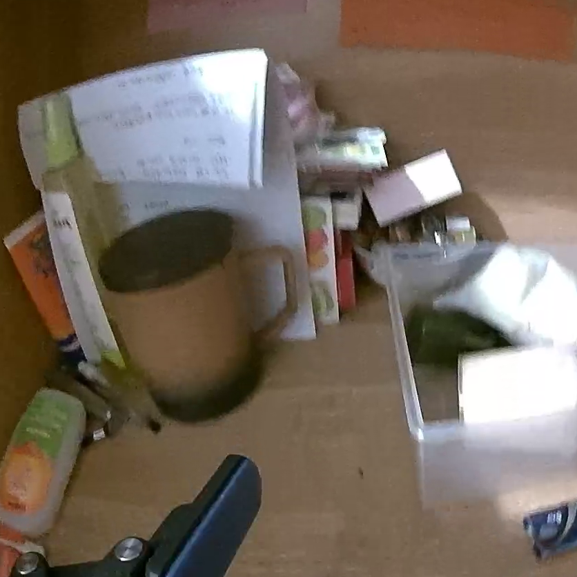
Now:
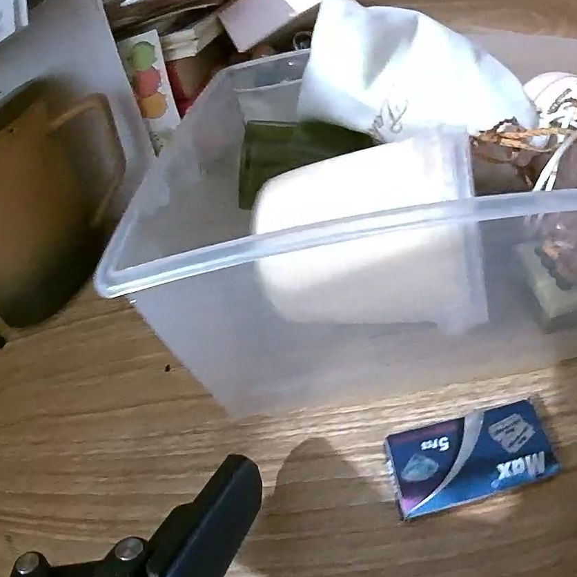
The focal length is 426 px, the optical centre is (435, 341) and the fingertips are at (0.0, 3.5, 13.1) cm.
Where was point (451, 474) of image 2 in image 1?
[563, 534]
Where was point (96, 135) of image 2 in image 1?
[272, 276]
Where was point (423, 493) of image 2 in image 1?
[549, 545]
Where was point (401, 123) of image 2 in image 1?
[533, 331]
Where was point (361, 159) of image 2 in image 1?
[521, 362]
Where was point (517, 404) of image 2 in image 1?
out of view
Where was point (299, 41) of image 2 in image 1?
[426, 223]
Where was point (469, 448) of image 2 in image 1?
[572, 520]
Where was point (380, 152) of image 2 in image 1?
[530, 358]
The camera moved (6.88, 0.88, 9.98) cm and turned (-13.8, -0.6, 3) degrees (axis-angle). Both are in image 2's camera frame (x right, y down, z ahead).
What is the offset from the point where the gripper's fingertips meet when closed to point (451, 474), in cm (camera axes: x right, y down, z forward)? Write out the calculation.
Same point in image 1: (563, 534)
Lens distortion: too large to triangulate
Estimated depth ≈ 11.7 cm
Right of the camera ≈ 0.5 cm
Down from the camera ≈ 3.8 cm
From the fingertips = (right, down, depth) − fingertips = (0.5, 3.8, 11.7) − (0.0, 3.5, 13.1) = (0.5, 0.3, -1.4) cm
If I closed now, would that point be between the fingertips? yes
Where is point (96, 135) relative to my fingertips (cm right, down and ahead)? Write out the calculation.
Same point in image 1: (272, 276)
Lens distortion: too large to triangulate
Estimated depth ≈ 14.8 cm
Right of the camera ≈ -17.5 cm
Down from the camera ≈ -10.6 cm
From the fingertips = (right, down, depth) − fingertips = (-17.5, -10.6, 14.8) − (0.0, 3.5, 13.1) = (-17.5, -14.1, 1.7) cm
If I closed now, would that point be between the fingertips? no
